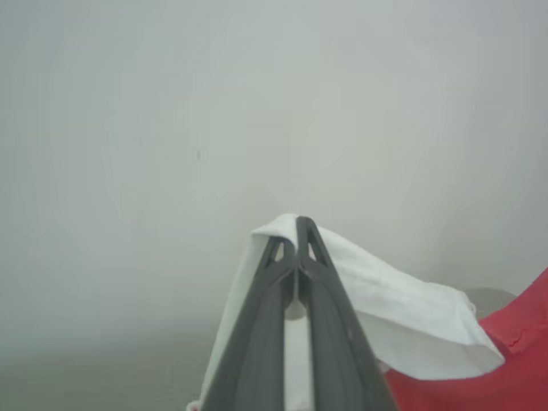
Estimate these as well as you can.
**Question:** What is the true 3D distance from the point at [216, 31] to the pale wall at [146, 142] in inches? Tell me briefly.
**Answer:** ~7.9 inches

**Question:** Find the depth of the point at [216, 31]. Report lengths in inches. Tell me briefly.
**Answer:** Maybe 16.9 inches.

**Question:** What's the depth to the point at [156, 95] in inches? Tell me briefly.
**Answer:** Close to 16.5 inches.

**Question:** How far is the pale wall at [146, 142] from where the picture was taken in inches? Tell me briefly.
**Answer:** 16.8 inches or so.

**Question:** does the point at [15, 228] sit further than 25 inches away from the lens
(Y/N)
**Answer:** N

